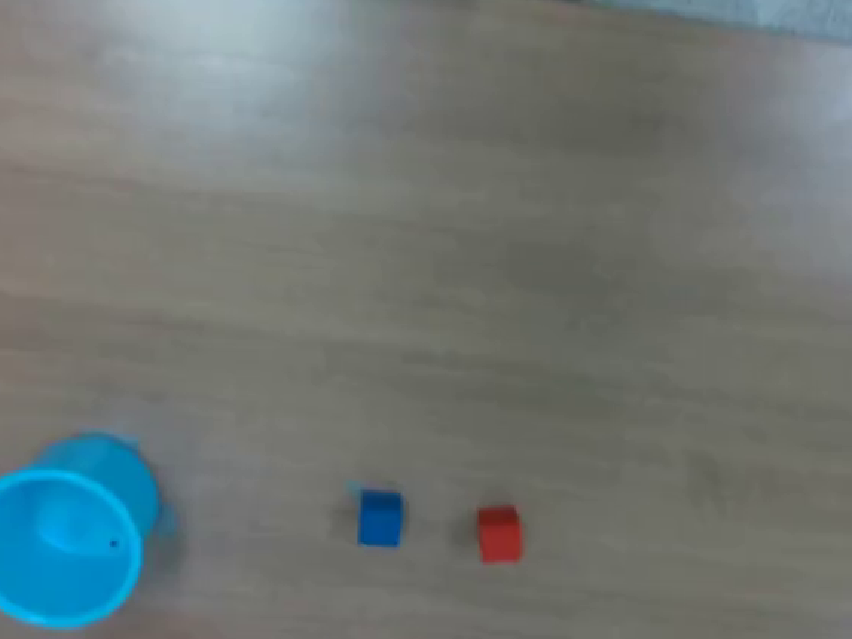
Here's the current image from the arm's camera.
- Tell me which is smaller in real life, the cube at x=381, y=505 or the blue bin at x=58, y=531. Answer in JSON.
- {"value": "cube"}
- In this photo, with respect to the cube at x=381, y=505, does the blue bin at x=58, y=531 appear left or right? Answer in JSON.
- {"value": "left"}
